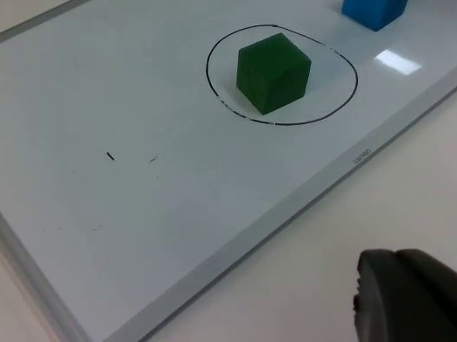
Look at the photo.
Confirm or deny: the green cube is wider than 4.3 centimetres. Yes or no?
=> Yes
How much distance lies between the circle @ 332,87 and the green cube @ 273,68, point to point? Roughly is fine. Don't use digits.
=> Nine centimetres
